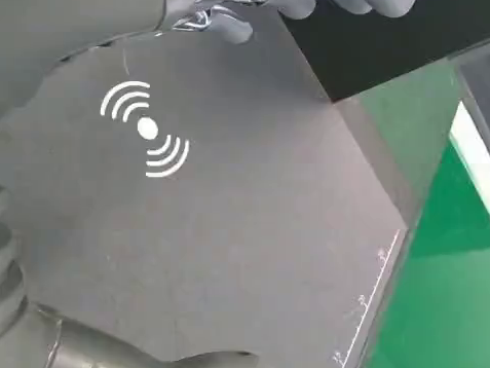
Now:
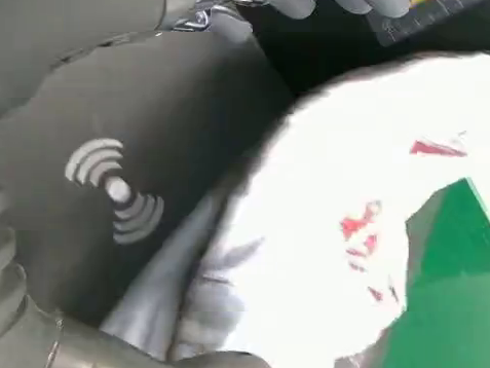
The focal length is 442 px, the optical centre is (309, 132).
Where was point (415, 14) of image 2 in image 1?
out of view
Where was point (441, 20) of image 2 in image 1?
out of view
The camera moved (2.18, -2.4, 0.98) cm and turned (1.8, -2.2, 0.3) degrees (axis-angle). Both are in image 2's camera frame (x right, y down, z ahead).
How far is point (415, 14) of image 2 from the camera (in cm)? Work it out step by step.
In image 1: out of view, so can't triangulate
Depth by eye ≈ 27.3 cm
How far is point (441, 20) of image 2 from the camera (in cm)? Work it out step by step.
In image 1: out of view, so can't triangulate
Depth by eye ≈ 26.7 cm
